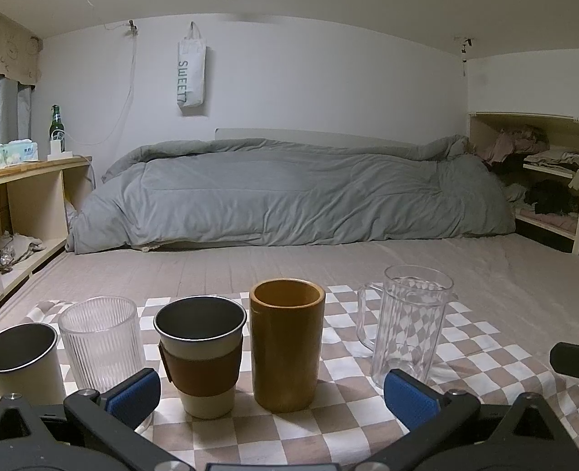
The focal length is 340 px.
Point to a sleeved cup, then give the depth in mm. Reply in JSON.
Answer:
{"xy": [200, 356], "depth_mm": 258}

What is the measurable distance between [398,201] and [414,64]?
0.853 meters

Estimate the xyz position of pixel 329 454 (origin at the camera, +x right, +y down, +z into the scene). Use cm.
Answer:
(3.8, 18.8, 24.9)

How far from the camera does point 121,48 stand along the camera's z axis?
121.2 centimetres

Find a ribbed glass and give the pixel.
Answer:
(101,343)

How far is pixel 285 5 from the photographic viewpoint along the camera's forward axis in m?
1.236

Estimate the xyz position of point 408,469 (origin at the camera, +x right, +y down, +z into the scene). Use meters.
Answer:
(0.027, 0.049, 0.057)

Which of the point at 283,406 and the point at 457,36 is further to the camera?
the point at 457,36

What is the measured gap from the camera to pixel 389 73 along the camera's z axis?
1534 millimetres

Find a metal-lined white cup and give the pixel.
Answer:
(21,363)

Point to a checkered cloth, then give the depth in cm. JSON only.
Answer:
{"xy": [346, 424], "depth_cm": 28.7}

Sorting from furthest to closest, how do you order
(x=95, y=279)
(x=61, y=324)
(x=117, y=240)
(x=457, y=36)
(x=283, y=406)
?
(x=457, y=36)
(x=117, y=240)
(x=95, y=279)
(x=283, y=406)
(x=61, y=324)

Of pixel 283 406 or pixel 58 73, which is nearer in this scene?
pixel 283 406

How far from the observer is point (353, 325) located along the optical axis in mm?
479

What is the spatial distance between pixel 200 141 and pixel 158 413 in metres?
1.215

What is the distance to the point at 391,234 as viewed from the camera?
124.8 cm

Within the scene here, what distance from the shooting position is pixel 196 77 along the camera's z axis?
4.099 ft

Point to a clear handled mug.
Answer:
(409, 324)

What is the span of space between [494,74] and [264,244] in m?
1.545

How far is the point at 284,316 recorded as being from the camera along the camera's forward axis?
0.920 ft

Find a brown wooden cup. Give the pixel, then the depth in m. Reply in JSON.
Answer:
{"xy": [288, 343], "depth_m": 0.288}

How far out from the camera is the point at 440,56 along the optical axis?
1569mm

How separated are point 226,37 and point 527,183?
1705mm
